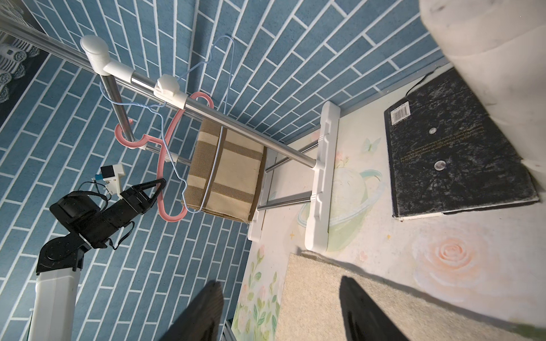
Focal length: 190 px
how much do we shift the wrist sideways to center the fingers on the black book located at 457,168
(Unit: centimetres) Return JSON. Use signs: + is right.
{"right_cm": 24.9}
how far do I still have to push forward to be even with the black book located at 457,168
(Unit: centimetres) Return JSON.
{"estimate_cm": 18.1}
